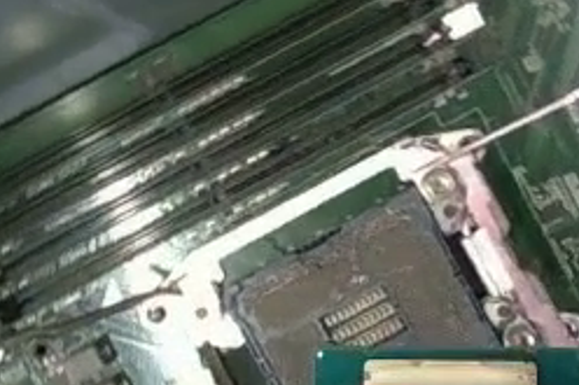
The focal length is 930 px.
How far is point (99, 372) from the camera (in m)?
0.244
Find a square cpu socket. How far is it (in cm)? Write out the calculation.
Pixel: (379, 285)
Opposite edges: (262, 365), (454, 265)
Size in pixels = √((454 - 262)² + (365 - 265)²) = 216 px
True size ≈ 5.7 cm
Depth = focal length × true size / size in pixels = 930 × 5.7 / 216 = 24.5 cm
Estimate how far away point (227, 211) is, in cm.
24.7
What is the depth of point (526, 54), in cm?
25.1
